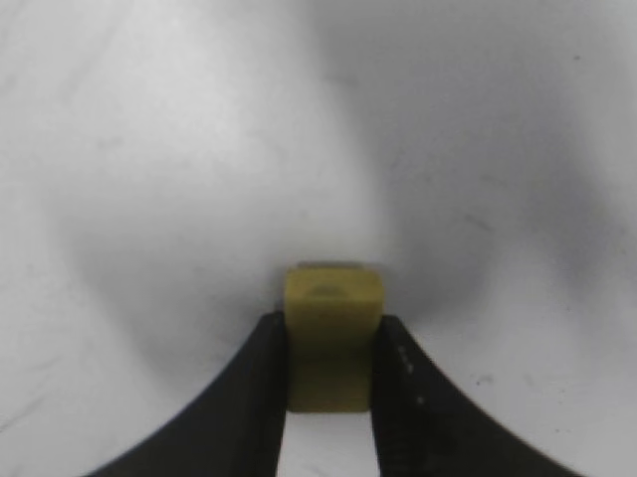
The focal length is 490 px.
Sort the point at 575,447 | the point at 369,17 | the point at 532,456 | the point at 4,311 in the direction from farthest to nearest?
the point at 575,447 → the point at 4,311 → the point at 369,17 → the point at 532,456

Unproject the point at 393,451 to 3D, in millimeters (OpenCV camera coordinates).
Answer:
(14, 43, 91)

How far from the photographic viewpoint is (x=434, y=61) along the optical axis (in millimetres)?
101

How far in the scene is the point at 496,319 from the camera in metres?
0.128

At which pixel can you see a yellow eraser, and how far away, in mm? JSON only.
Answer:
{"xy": [327, 304], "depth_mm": 107}

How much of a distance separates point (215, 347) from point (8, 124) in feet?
0.232

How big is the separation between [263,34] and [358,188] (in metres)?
0.039

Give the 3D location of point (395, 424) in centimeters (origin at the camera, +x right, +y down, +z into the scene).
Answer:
(1.4, 3.7, 8.9)

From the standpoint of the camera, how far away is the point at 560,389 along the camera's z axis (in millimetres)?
139

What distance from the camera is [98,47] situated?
0.320 feet

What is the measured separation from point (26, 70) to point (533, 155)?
4.27 inches

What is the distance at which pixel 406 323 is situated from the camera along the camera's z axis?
0.420 feet

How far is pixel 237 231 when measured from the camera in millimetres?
116

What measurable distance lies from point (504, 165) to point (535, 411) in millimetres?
77

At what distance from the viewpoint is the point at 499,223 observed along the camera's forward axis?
117mm

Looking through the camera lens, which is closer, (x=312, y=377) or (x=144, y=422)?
(x=312, y=377)

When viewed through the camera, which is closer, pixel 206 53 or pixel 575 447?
pixel 206 53

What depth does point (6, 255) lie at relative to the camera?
11.6 cm
